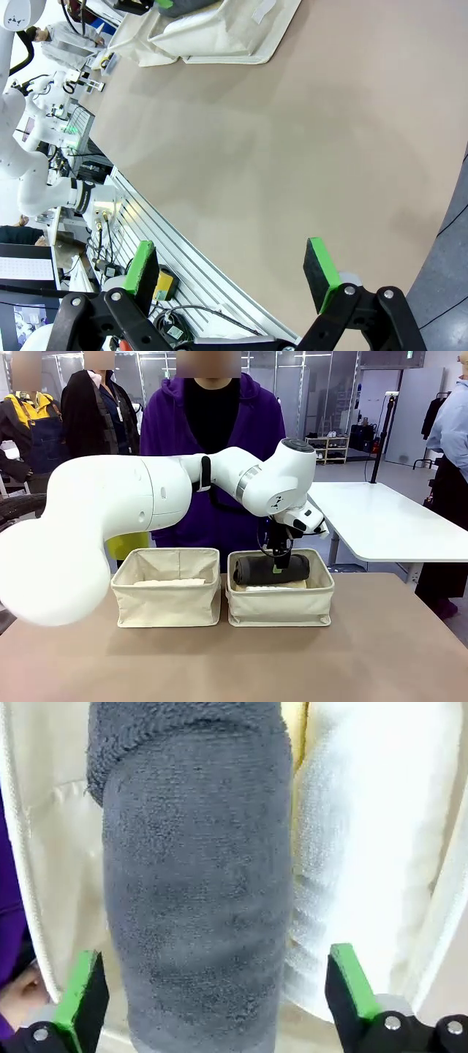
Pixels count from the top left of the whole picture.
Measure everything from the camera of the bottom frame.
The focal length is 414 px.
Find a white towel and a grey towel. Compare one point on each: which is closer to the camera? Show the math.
White towel: pixel (366, 827), depth ≈ 16.7 cm
Grey towel: pixel (194, 861), depth ≈ 13.5 cm
Depths: 13.5 < 16.7
Closer: grey towel
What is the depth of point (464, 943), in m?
0.263
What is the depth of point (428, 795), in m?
0.155
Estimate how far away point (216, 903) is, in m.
0.140
